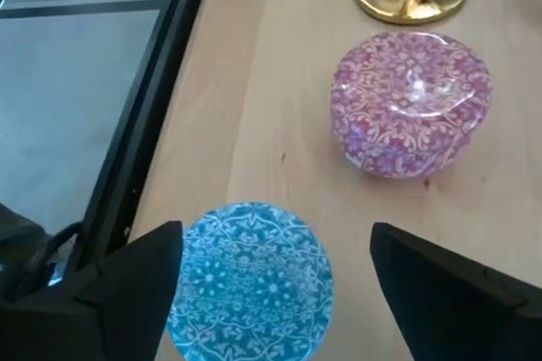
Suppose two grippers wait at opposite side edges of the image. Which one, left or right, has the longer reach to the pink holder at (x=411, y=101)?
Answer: left
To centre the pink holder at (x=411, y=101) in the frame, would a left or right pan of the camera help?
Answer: right
